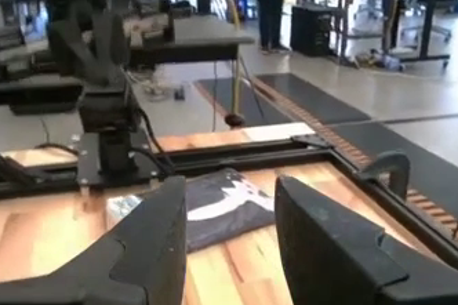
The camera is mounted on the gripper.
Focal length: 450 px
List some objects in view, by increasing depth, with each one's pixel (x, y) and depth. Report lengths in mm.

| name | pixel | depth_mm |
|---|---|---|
| black floor mat | [322, 105] | 3414 |
| black computer tower | [311, 25] | 4668 |

